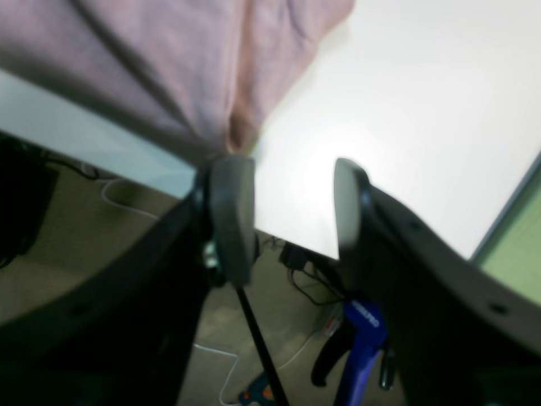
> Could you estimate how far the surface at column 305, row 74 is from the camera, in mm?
133 mm.
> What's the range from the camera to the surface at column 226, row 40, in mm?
About 120 mm.
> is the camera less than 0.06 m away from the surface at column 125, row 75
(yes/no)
no
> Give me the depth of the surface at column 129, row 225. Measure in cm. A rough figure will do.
Looks like 83 cm.
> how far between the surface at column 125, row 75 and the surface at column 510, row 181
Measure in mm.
Looks like 228 mm.
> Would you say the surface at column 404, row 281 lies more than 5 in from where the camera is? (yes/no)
no
